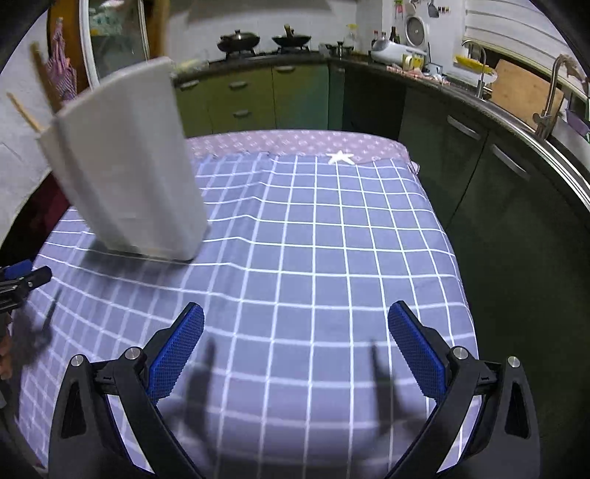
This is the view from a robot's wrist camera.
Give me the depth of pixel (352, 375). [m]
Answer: 0.122 meters.
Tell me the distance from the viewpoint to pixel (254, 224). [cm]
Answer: 21.1 centimeters.
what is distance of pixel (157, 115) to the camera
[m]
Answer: 0.106 meters.
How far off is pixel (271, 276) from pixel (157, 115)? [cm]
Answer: 14.2 centimeters.
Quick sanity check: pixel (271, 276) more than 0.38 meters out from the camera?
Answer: No.
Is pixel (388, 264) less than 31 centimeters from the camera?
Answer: Yes.
